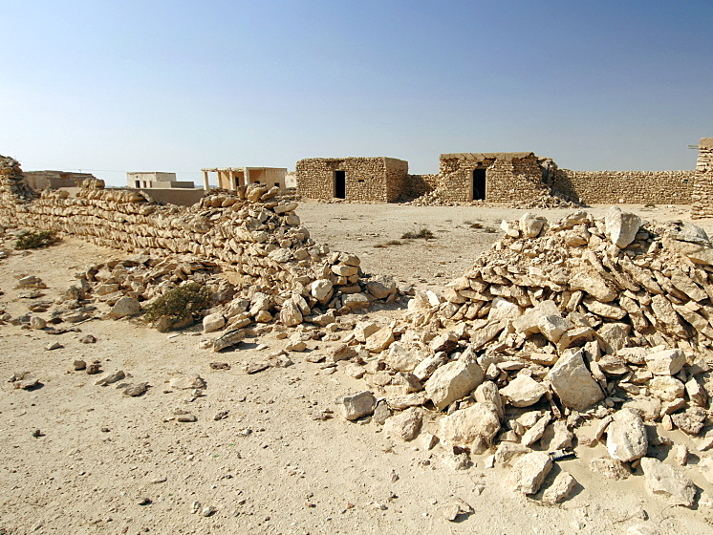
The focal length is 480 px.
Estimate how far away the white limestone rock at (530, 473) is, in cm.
293.9
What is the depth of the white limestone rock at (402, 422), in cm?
359.6
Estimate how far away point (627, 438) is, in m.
3.080
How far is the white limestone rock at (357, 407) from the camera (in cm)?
383.2
